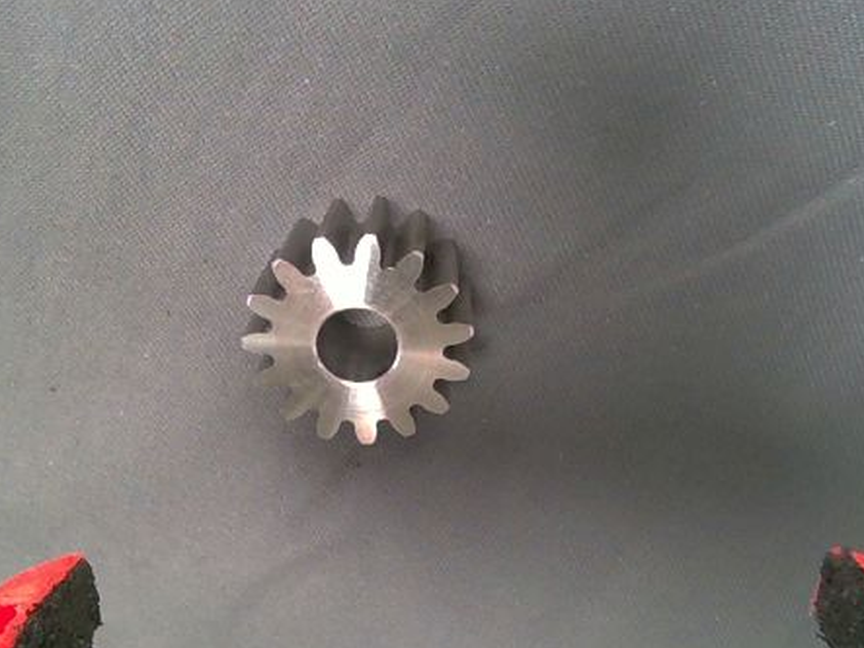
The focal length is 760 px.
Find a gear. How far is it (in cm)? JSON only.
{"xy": [363, 299], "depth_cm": 13.1}
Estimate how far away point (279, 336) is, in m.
0.14
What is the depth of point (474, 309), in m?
0.16
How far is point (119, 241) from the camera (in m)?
0.15
